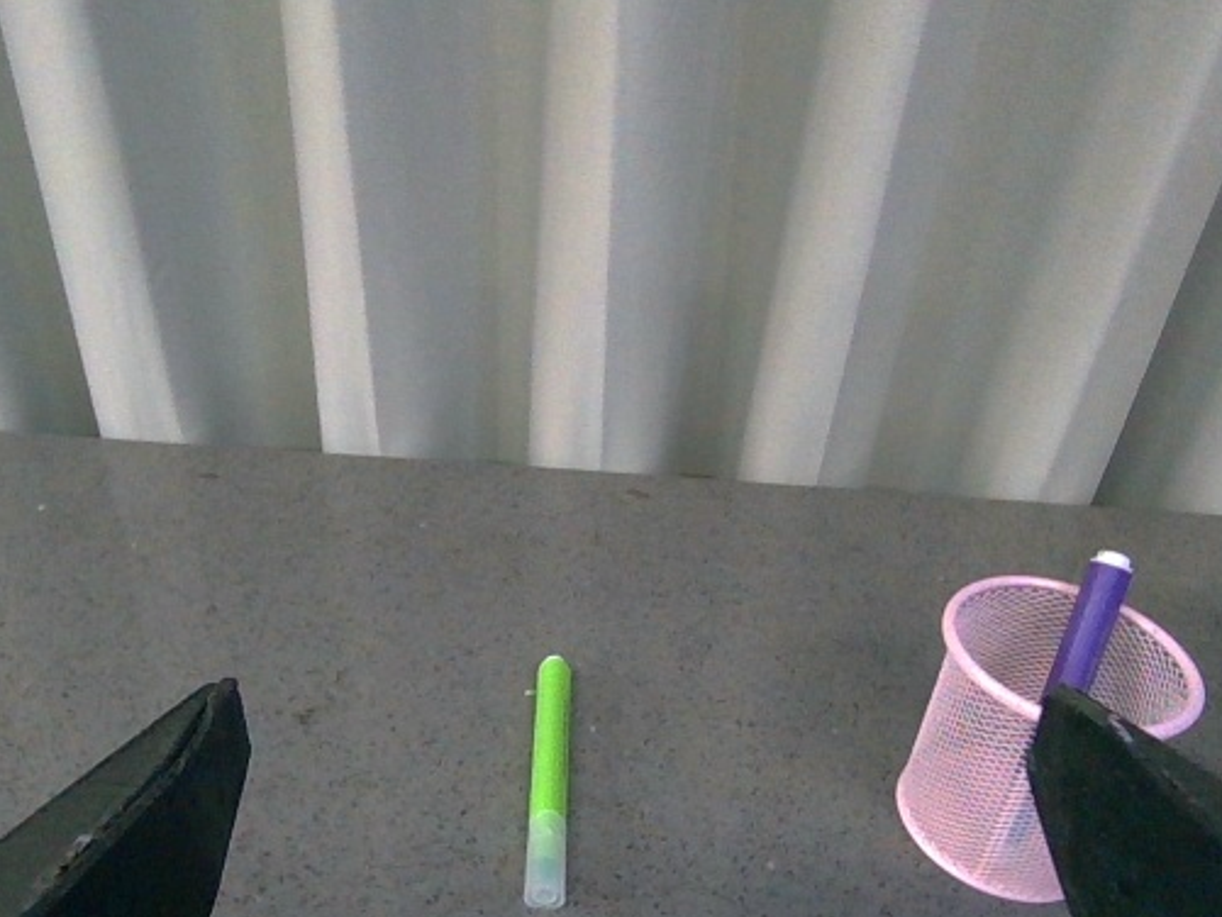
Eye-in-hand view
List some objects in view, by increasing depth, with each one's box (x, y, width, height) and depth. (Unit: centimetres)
- purple marker: [1042, 551, 90, 144]; 37.6 cm
- pink mesh cup: [895, 576, 310, 326]; 37.9 cm
- green marker: [524, 656, 47, 254]; 39.7 cm

